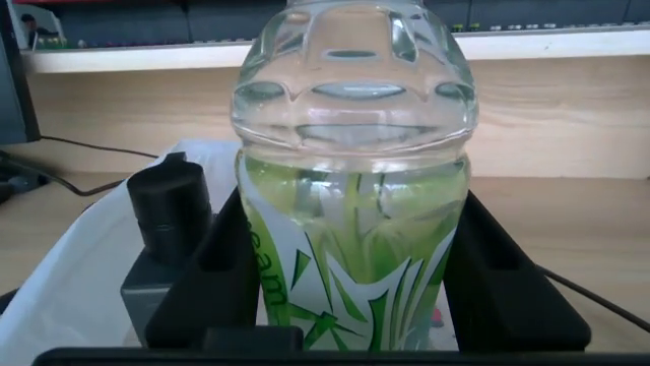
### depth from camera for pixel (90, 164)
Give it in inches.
18.1 inches

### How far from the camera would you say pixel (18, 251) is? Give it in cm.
32.1 centimeters

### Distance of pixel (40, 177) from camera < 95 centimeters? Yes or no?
yes

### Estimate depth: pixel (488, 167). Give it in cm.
40.9 centimeters

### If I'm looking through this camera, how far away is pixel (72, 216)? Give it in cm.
37.8 centimeters

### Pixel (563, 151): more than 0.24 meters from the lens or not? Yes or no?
yes

